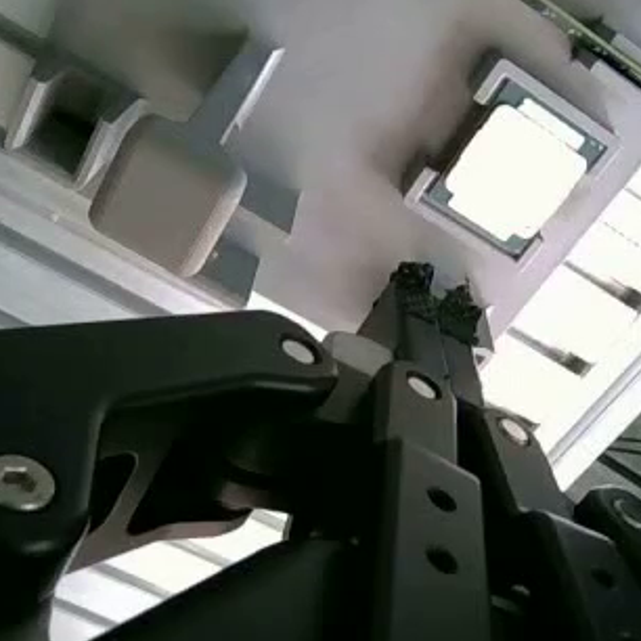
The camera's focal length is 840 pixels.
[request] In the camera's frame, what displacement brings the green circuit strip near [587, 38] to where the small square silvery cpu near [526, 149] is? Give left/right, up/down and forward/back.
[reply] 1.6 cm to the left, 3.2 cm down, 2.4 cm forward
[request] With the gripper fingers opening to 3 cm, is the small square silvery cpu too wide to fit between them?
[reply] yes
